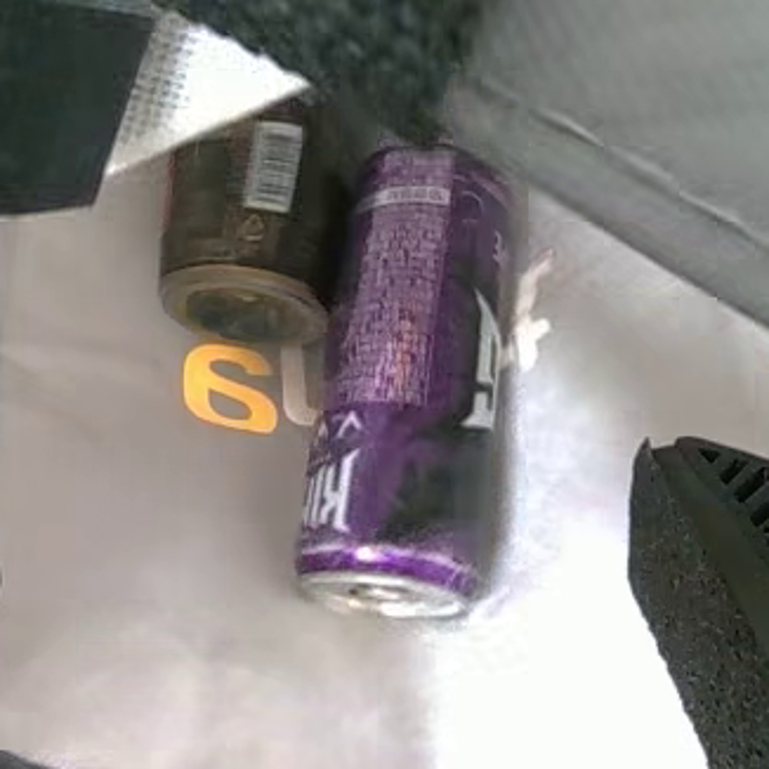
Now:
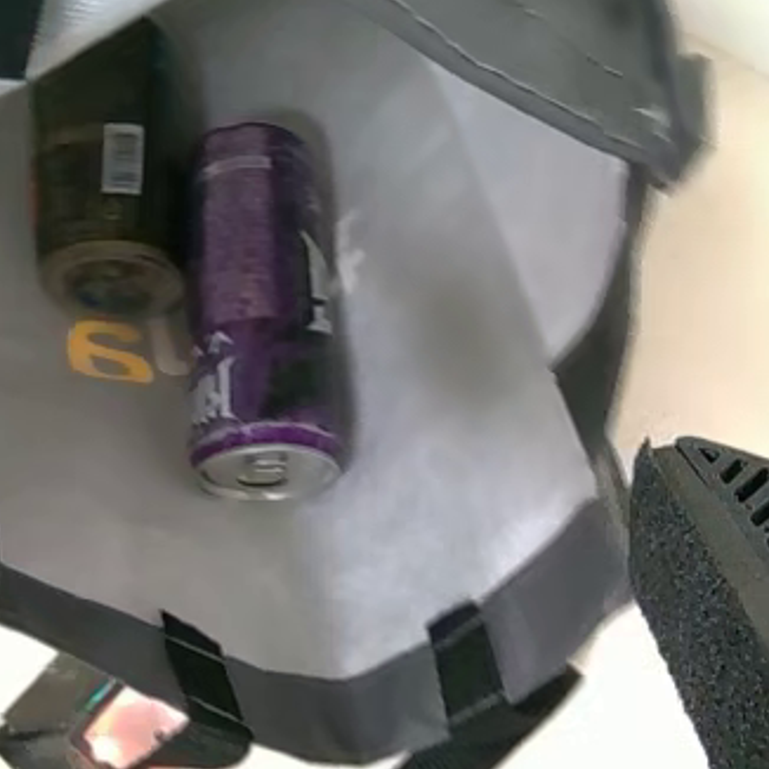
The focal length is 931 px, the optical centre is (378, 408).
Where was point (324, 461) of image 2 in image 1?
[454, 597]
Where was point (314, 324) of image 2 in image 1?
[471, 417]
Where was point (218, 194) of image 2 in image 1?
[382, 230]
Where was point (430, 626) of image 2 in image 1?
out of view
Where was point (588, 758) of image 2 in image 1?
out of view
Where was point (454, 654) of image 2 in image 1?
out of view
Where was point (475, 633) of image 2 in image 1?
out of view
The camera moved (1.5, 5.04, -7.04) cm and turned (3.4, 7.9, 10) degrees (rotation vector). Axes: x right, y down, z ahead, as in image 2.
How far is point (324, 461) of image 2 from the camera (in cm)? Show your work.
Same point in image 1: (454, 597)
Lens distortion: small
Without the rotation = (454, 597) rotated by (-3.4, -7.9, -10) degrees = (363, 649)
Disparity in y = 649 - 461 = 188 px
Pixels from centre = 649 - 408 = 241 px
Depth = (focal length · move down - pixels from centre · move ahead) / disparity = (931 · 5.04 - 241 · (-7.04)) / 188 = (4692.24 - (-1696.64)) / 188 = 6388.88 / 188 = 34.0 cm
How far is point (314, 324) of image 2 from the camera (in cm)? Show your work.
Same point in image 1: (471, 417)
Lens distortion: small
Without the rotation = (471, 417) rotated by (-3.4, -7.9, -10) degrees = (348, 467)
Disparity in y = 467 - 324 = 143 px
Pixels from centre = 467 - 408 = 59 px
Depth = (focal length · move down - pixels from centre · move ahead) / disparity = (931 · 5.04 - 59 · (-7.04)) / 143 = (4692.24 - (-415.36)) / 143 = 5107.6 / 143 = 35.7 cm
